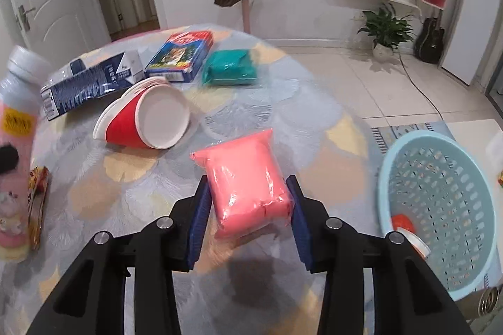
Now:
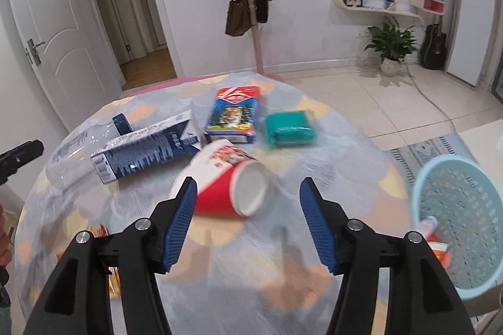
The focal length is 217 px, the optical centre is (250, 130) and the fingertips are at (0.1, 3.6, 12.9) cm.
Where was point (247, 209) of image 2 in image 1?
[161, 143]
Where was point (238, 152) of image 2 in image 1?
[160, 82]
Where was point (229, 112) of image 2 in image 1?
[174, 52]
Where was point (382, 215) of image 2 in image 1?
[328, 172]
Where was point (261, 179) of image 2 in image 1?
[179, 111]
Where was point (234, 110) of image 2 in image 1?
[178, 50]
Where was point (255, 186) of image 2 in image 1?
[172, 119]
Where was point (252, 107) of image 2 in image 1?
[196, 47]
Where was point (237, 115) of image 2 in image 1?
[180, 54]
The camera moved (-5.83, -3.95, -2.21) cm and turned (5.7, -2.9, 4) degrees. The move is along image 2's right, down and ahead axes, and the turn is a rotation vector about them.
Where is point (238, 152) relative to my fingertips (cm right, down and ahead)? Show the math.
Match in image 1: (160, 82)
Lens distortion: too large to triangulate
Depth by eye ~ 19.8 cm
Right of the camera = (x - centre x) * depth / focal length = (238 - 250) * 19.8 / 217 = -1.1 cm
Down from the camera = (y - centre y) * depth / focal length = (152 - 130) * 19.8 / 217 = 2.0 cm
Offset = (right, down, depth) - fingertips = (-1.1, 2.0, 19.8) - (0.1, 3.6, 12.9) = (-1.2, -1.6, 6.9) cm
Between the fingers? no
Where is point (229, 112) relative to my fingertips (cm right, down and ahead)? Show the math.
Match in image 1: (174, 52)
Lens distortion: too large to triangulate
Depth by eye ~ 26.7 cm
Right of the camera = (x - centre x) * depth / focal length = (229 - 250) * 26.7 / 217 = -2.6 cm
Down from the camera = (y - centre y) * depth / focal length = (112 - 130) * 26.7 / 217 = -2.2 cm
Offset = (right, down, depth) - fingertips = (-2.6, -2.2, 26.7) - (0.1, 3.6, 12.9) = (-2.7, -5.8, 13.8) cm
Between the fingers? no
